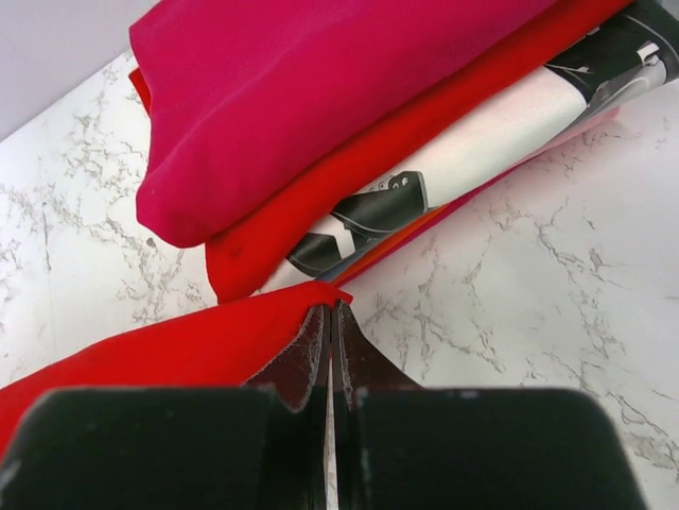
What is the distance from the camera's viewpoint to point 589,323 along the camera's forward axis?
21.6 centimetres

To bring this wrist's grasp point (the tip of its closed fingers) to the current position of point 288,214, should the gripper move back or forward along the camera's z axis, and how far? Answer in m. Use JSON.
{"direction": "forward", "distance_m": 0.039}

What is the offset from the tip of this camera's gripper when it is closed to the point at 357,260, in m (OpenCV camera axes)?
(0.012, -0.018, 0.072)

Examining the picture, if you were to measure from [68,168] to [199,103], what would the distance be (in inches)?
12.88

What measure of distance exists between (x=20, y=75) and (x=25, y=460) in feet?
2.085

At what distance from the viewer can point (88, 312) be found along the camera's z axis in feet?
1.145

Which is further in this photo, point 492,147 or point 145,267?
point 145,267

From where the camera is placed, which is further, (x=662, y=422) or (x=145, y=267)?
(x=145, y=267)

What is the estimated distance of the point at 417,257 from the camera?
266mm

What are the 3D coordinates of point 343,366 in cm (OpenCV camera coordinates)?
(0.1, 2.4, 9.1)

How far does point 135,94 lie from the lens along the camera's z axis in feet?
1.549

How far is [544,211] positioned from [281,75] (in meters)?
0.175

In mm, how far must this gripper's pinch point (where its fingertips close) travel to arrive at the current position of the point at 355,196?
69

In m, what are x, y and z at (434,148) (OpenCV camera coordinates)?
(0.044, -0.049, 0.188)

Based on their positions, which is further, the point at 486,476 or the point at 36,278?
the point at 36,278

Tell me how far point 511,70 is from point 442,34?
42 mm

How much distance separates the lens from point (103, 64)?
52.6 cm

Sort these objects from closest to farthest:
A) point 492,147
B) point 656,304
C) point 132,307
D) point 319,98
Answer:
point 319,98 < point 492,147 < point 656,304 < point 132,307

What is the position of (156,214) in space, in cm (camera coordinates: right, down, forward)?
(-7.9, -1.8, 18.0)

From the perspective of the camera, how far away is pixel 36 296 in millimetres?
382

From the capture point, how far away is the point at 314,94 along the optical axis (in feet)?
0.537

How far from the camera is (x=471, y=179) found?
19.3 cm

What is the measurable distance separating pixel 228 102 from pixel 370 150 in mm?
64

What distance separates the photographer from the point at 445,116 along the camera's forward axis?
0.182m

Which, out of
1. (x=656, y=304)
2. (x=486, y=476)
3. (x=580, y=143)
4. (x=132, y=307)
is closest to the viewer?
(x=486, y=476)

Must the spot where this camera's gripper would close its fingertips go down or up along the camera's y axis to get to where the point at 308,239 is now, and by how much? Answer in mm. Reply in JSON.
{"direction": "up", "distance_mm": 29}
